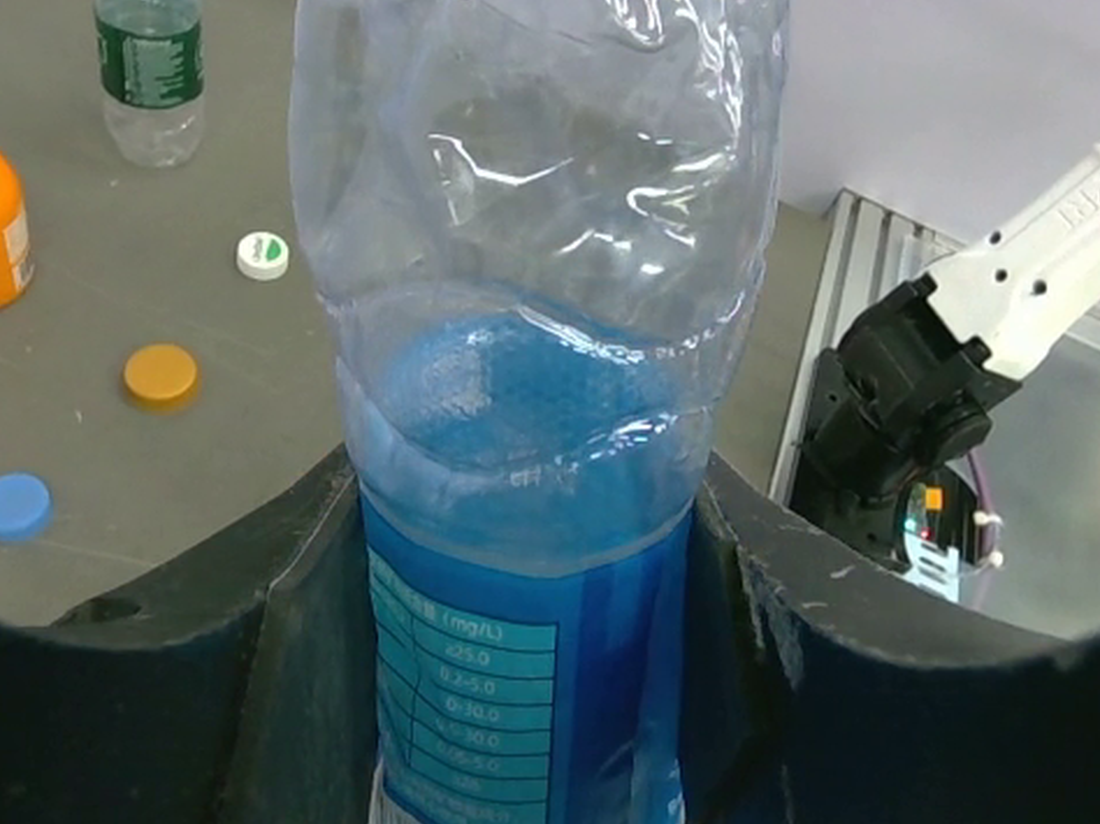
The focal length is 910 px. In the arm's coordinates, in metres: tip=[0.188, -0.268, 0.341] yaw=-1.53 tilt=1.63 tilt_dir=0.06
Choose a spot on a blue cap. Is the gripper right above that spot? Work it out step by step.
Blue cap: at (15, 502)
Spot straight below the gripper: (525, 440)
Error right in the picture ≈ -0.188 m
Error up in the picture ≈ 0.150 m, ignoring height (the point only appears below the landing spot because of the viewpoint)
Picture right, in the arm's axes = (cos(yaw), sin(yaw)) = (cos(-1.53), sin(-1.53)) = (0.041, -0.999)
Picture up, in the arm's axes = (-sin(yaw), cos(yaw)) = (0.999, 0.041)
Move = error right × picture right + error up × picture up = -0.188 × (0.041, -0.999) + 0.150 × (0.999, 0.041) = (0.142, 0.194) m
Target = tip + move = (0.188, -0.268) + (0.142, 0.194) = (0.330, -0.074) m
Length of the move = √(0.142² + 0.194²) = 0.240 m
Lined up (within 0.02 m)? 0.240 ≥ 0.02, so no
